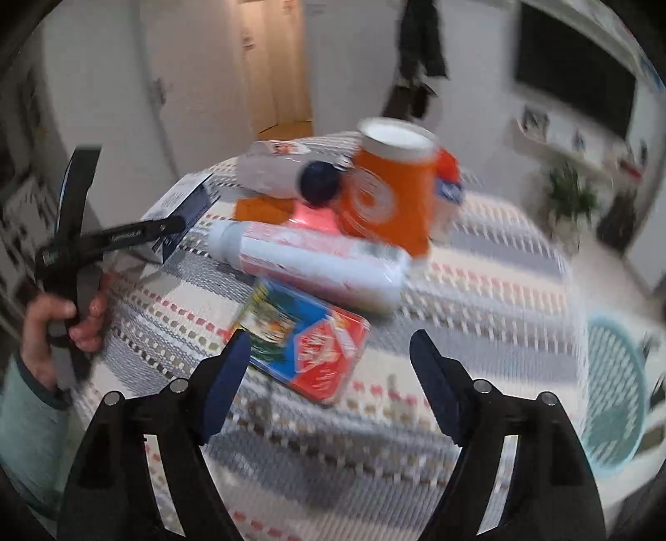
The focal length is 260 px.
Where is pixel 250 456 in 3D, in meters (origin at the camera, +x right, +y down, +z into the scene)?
(-0.055, 0.126, 0.134)

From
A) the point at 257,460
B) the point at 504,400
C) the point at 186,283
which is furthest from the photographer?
the point at 186,283

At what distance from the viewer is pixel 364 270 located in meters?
0.17

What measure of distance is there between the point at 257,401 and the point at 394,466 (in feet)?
0.35

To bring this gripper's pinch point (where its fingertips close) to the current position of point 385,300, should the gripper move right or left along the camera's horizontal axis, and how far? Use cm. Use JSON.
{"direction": "right", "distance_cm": 3.3}

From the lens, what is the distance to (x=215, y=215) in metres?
0.30

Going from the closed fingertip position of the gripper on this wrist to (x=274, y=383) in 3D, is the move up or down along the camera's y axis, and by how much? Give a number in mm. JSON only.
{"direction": "down", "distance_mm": 45}

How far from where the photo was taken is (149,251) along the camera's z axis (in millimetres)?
238

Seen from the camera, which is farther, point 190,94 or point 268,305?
point 190,94

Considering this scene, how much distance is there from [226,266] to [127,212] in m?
1.55

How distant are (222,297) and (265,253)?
0.07 m

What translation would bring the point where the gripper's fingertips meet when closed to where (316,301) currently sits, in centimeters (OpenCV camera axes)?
(-1.2, -1.5, 5.1)

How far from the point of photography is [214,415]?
0.07 m

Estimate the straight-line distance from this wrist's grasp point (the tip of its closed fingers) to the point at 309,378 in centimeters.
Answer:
4.6

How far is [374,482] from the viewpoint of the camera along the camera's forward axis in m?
0.12

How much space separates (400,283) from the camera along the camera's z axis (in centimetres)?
16.3

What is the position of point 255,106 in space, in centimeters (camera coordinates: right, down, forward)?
(-90.1, -192.6, 247.1)

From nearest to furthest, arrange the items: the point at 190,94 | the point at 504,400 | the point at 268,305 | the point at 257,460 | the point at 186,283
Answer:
the point at 504,400 → the point at 257,460 → the point at 268,305 → the point at 186,283 → the point at 190,94

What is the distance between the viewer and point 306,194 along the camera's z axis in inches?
8.96

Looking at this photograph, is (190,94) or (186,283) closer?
(186,283)

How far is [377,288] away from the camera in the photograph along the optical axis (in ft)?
0.53

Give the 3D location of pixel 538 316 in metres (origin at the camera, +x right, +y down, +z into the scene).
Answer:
(0.199, 0.044, 0.186)

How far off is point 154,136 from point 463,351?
6.118ft

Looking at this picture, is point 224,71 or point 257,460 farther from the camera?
point 224,71

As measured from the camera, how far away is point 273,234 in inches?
7.77

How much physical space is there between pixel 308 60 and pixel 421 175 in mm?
1833

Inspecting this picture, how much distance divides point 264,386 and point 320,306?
0.236 feet
